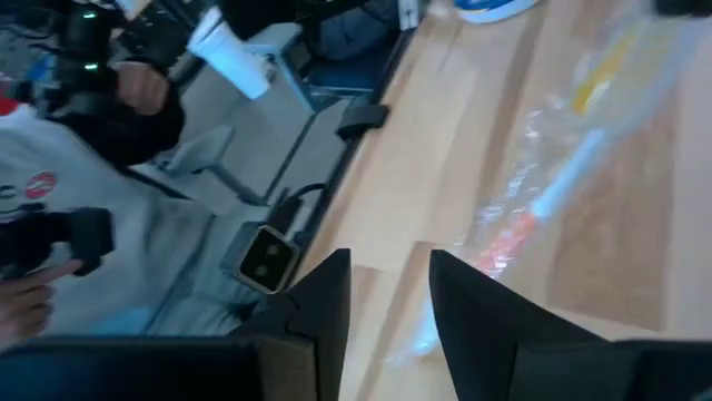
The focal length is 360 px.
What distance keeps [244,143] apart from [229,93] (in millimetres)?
756

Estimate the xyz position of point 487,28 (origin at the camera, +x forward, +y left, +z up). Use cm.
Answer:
(33.8, -12.4, 16.3)

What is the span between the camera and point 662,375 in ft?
0.117

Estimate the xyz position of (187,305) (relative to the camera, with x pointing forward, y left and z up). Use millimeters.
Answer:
(694, 326, -200)

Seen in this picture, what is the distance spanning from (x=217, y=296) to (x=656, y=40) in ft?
2.408

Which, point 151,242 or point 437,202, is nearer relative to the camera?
point 437,202

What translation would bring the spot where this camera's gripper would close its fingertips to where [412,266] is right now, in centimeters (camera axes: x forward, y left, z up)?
(13.1, -2.6, -2.4)

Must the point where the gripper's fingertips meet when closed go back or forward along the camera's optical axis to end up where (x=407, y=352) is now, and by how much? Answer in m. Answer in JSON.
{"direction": "forward", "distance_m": 0.100}

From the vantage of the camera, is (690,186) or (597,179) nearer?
(690,186)

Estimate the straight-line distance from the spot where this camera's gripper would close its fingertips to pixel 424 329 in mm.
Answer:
120

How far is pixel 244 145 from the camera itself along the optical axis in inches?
101.60

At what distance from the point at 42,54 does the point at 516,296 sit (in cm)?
57.9

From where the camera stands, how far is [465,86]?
1.018 ft

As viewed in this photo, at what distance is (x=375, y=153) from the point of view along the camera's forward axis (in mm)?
330

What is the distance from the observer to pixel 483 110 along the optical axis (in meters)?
0.281

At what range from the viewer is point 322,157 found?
6.264 ft

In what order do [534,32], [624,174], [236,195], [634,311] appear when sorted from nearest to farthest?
[634,311] → [624,174] → [534,32] → [236,195]

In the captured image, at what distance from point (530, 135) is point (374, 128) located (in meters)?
0.150

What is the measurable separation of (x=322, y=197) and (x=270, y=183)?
1.792 meters

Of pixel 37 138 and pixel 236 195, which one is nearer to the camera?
pixel 37 138

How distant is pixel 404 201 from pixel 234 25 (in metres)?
0.975

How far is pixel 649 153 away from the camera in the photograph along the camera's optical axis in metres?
0.194

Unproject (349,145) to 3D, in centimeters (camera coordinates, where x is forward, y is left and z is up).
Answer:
(36.2, 0.7, 5.7)

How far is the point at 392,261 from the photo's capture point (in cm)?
25.2

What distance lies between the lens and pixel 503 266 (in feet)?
0.673

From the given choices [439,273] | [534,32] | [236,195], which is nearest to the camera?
[439,273]

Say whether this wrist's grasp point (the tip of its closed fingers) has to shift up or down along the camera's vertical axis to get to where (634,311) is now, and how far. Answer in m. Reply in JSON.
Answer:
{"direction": "down", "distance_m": 0.030}
